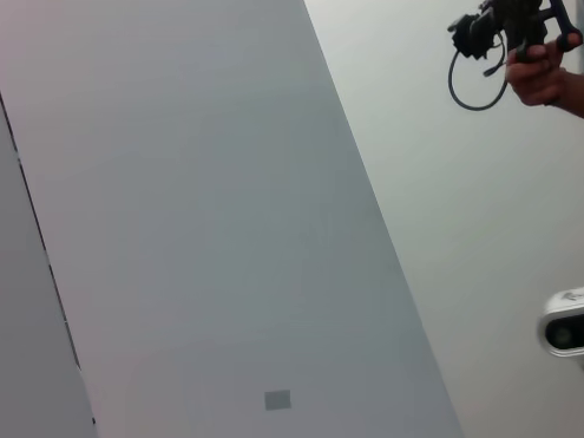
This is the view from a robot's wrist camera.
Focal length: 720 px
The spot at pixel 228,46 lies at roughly 0.914 metres from the camera.
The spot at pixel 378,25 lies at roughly 2.583 metres from the camera.
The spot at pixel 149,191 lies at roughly 0.874 metres from the camera.
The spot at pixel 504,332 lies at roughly 2.359 metres from the camera.
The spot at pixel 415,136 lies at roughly 2.510 metres from the camera.
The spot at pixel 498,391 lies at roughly 2.364 metres from the camera.
